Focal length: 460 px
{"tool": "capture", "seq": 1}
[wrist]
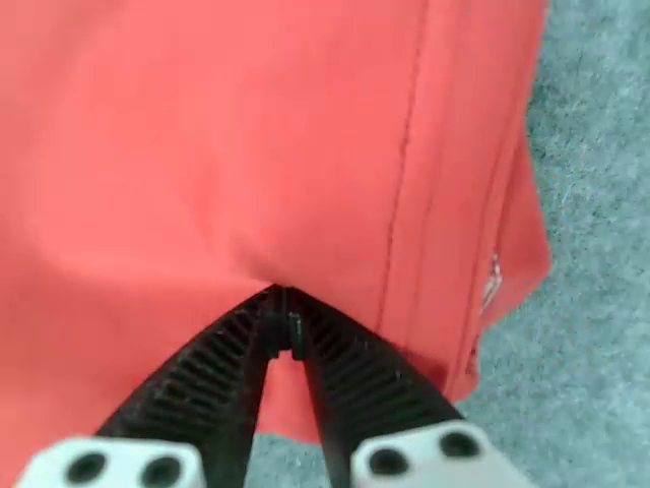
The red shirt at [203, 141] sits fourteen centimetres from the camera.
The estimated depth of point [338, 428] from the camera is nine centimetres.
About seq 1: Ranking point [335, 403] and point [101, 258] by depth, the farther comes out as point [101, 258].
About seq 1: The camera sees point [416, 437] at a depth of eight centimetres.
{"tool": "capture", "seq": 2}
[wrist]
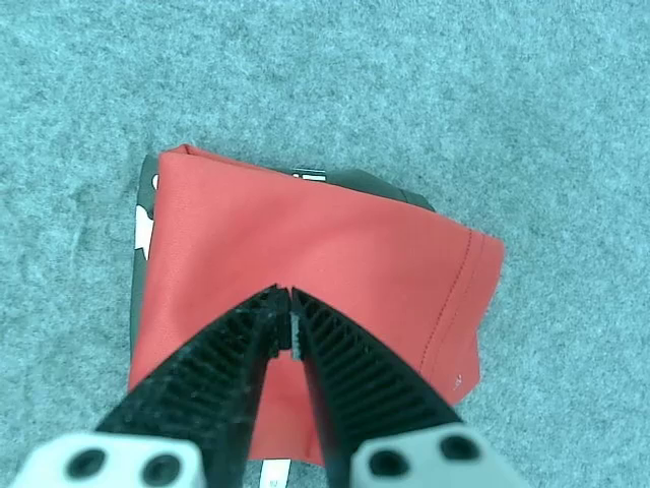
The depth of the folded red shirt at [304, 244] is twenty-two centimetres.
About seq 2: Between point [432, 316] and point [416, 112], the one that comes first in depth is point [432, 316].
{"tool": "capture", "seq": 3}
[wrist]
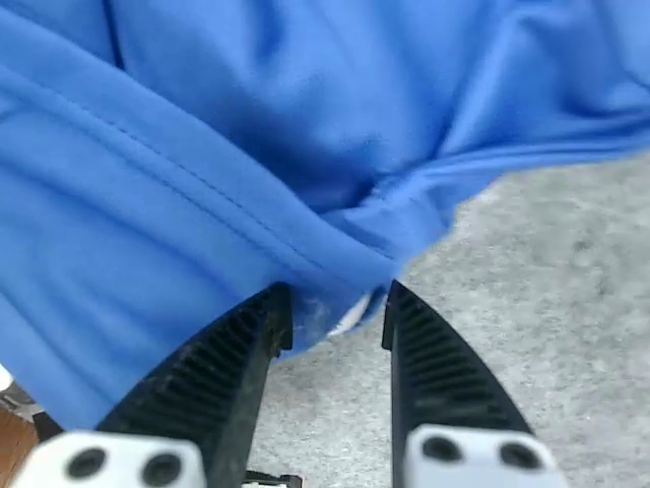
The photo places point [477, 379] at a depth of nine centimetres.
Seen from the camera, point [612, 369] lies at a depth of eighteen centimetres.
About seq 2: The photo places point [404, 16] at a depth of twenty-eight centimetres.
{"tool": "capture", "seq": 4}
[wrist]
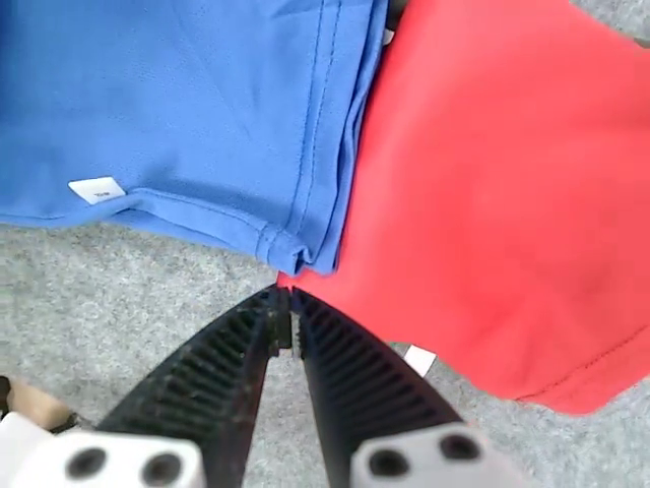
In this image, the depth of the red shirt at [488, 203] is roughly seventeen centimetres.
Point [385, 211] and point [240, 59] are nine centimetres apart.
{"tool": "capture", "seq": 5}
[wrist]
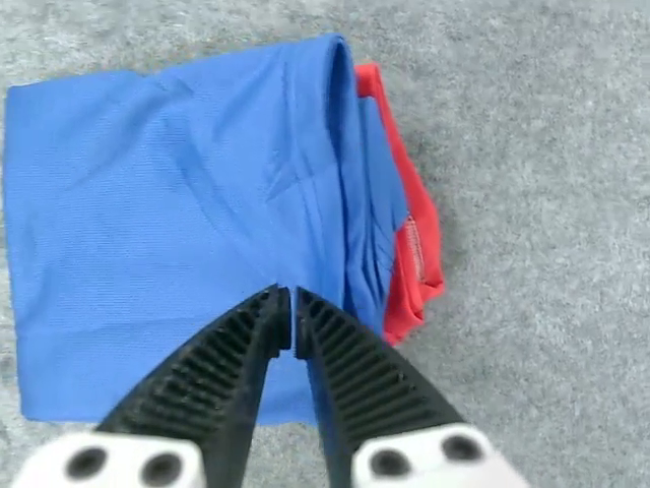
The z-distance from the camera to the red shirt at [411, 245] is twenty-one centimetres.
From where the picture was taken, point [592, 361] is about twenty-nine centimetres away.
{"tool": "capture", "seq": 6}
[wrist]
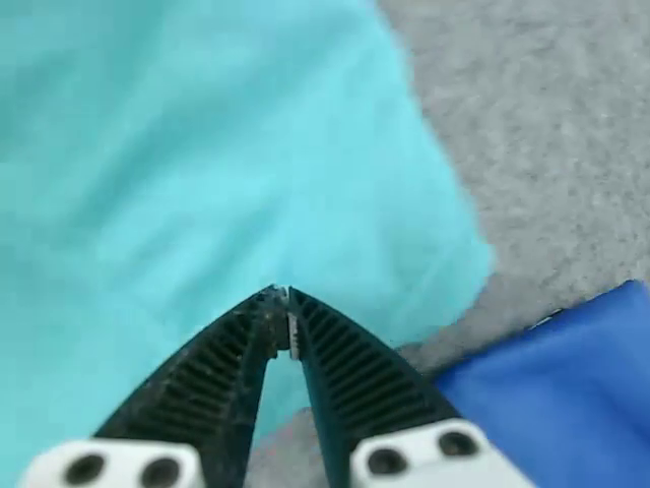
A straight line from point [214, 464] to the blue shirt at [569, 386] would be seventeen centimetres long.
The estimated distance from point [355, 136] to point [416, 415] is twelve centimetres.
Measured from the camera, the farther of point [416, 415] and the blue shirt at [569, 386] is the blue shirt at [569, 386].
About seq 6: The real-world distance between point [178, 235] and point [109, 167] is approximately three centimetres.
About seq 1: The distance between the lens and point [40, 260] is fourteen centimetres.
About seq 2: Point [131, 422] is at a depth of eight centimetres.
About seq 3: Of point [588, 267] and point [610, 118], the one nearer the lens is point [610, 118].
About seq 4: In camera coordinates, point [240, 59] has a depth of nineteen centimetres.
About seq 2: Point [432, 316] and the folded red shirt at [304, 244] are seven centimetres apart.
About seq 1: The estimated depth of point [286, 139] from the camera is thirteen centimetres.
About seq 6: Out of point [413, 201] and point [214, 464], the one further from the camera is point [413, 201].
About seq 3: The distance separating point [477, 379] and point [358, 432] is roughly fourteen centimetres.
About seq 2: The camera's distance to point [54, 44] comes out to twenty-three centimetres.
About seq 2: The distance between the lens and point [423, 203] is twenty-eight centimetres.
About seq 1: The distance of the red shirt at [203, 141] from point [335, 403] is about eight centimetres.
